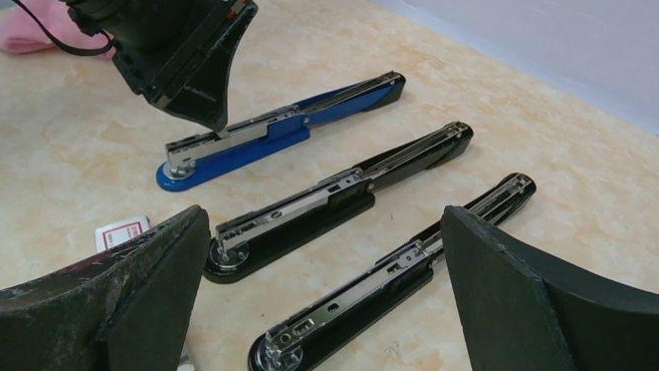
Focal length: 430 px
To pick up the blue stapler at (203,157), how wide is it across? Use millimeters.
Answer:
roughly 38 millimetres
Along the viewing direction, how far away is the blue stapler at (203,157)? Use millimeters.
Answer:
roughly 382 millimetres
